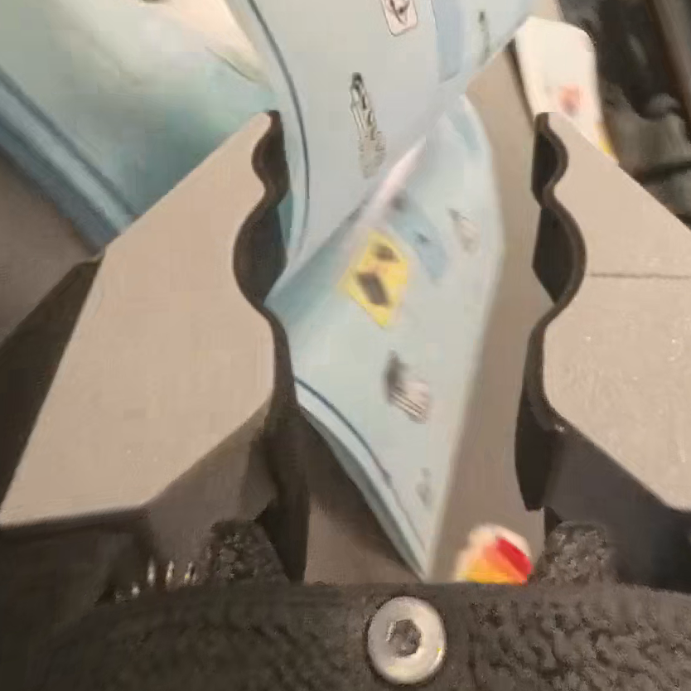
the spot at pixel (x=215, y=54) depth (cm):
17.3
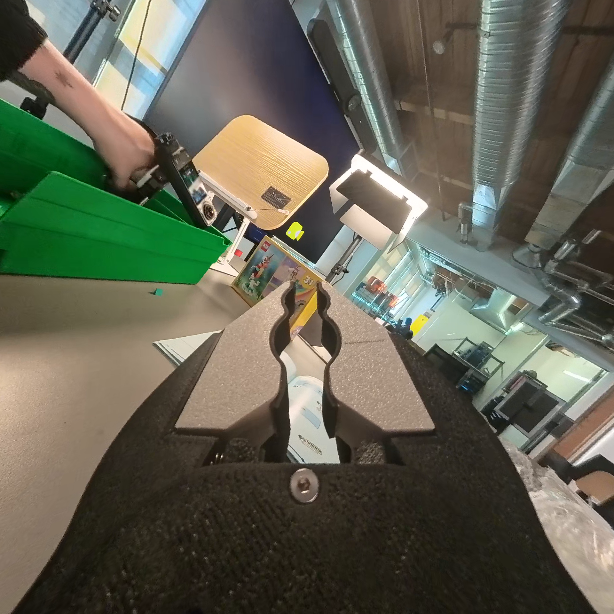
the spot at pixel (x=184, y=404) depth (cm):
7.0
